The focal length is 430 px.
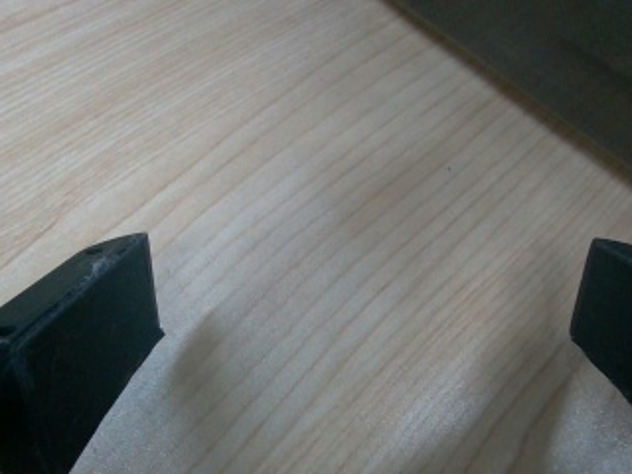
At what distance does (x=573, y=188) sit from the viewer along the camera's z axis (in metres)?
0.120

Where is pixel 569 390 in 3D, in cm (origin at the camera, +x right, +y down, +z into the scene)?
(5.8, 3.5, 9.7)

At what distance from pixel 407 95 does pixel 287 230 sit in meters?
0.061

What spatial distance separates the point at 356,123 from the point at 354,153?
0.011m

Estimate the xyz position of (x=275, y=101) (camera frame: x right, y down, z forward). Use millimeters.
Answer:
(-13, -44, 139)

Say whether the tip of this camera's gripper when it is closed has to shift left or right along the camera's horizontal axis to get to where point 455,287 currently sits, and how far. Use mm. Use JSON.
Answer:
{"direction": "right", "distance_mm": 24}

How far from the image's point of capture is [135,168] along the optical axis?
0.130 meters

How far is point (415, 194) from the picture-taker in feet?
0.399

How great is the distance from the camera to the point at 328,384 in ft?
0.328

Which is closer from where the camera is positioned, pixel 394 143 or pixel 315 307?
pixel 315 307

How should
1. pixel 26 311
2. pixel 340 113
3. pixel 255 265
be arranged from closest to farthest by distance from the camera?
pixel 26 311
pixel 255 265
pixel 340 113

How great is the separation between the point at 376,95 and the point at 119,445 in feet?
0.394

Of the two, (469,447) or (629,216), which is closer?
(469,447)

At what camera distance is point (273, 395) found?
99 mm

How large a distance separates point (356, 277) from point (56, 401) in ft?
0.230

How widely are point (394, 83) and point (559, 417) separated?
0.106 meters

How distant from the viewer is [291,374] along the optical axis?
0.332ft

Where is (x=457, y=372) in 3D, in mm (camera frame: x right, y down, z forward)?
(33, 32, 100)

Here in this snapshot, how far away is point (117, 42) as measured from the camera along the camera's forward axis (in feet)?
0.510

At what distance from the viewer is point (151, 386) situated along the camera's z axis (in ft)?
0.332

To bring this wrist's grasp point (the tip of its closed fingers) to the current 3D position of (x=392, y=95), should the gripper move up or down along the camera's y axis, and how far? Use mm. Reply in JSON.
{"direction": "up", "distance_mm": 53}

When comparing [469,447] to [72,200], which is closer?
[469,447]

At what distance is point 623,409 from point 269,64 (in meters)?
0.140

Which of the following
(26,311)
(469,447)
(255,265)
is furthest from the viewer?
(255,265)

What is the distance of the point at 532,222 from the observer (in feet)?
0.381

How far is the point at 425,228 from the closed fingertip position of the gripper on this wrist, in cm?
2.1

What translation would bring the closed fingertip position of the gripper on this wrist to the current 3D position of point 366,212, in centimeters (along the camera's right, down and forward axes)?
(0.2, -1.4, 0.6)
